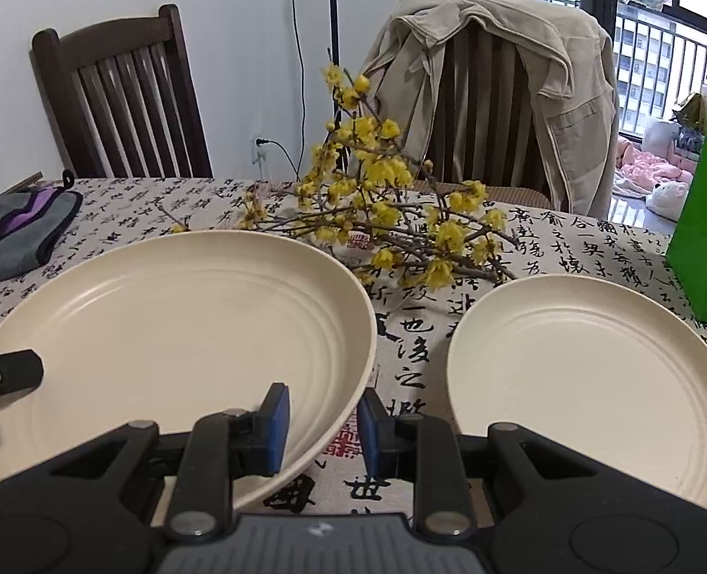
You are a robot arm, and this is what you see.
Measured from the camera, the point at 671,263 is 35.7 cm away.
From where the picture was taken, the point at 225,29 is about 110.0 cm away.
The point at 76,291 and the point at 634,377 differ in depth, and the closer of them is the point at 76,291.
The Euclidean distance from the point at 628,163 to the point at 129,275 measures 338.6 cm.
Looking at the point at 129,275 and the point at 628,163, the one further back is the point at 628,163.
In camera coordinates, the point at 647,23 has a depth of 245.5 cm.
